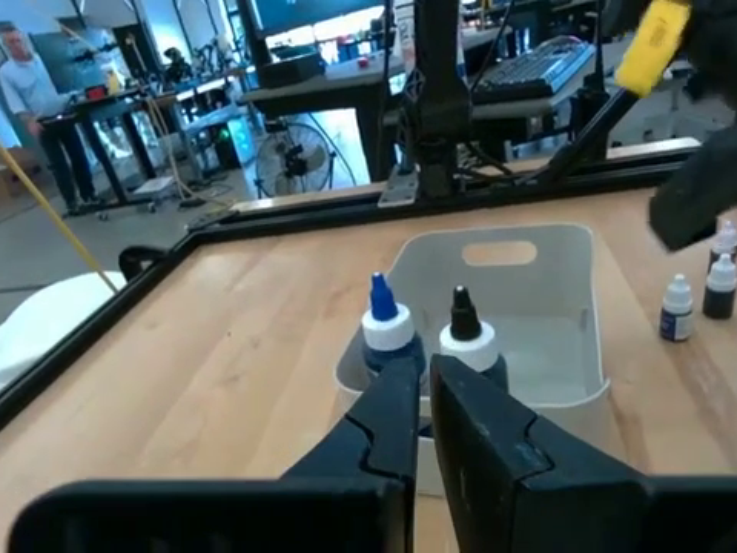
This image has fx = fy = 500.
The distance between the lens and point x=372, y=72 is 42.3 inches.
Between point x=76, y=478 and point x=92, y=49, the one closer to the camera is point x=76, y=478.
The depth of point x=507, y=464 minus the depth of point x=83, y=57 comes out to -156.0 inches.
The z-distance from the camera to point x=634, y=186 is 24.1 inches.
